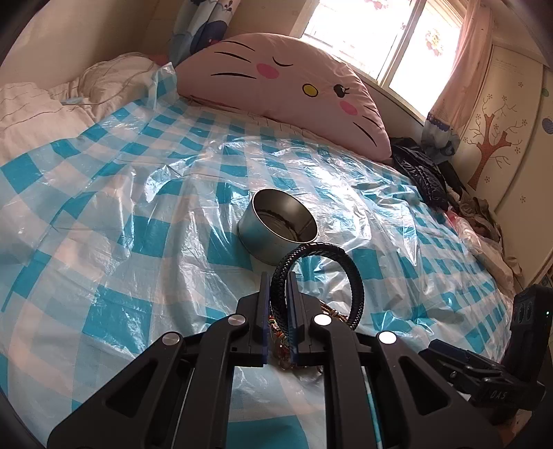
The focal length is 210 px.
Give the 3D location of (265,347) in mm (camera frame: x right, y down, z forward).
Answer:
(-3, 45, 69)

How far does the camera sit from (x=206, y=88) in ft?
2.21

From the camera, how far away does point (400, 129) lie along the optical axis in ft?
3.72

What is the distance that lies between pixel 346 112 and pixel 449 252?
2.326 ft

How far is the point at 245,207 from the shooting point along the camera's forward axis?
0.32 metres

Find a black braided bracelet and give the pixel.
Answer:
[354,276]

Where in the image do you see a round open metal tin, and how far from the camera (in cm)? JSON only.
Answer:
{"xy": [266, 238], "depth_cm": 24.5}

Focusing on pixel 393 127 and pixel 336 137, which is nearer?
pixel 336 137

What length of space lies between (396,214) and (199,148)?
1.848 feet

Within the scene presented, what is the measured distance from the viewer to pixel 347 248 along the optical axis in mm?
336

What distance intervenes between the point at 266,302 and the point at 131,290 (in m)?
0.15

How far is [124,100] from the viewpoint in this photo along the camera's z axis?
15.49 inches

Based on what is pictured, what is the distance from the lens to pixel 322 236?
351 millimetres

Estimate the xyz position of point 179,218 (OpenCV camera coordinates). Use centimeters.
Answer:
(-12.0, -0.8, 25.1)

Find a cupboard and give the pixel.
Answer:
(501,138)

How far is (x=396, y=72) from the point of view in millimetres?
988

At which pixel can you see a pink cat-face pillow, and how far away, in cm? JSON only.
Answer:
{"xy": [283, 86], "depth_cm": 73.9}

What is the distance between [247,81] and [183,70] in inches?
10.47

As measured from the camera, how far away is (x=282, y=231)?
1.028ft

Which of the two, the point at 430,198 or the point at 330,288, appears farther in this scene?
the point at 430,198

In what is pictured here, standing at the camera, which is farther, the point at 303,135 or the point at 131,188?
the point at 303,135
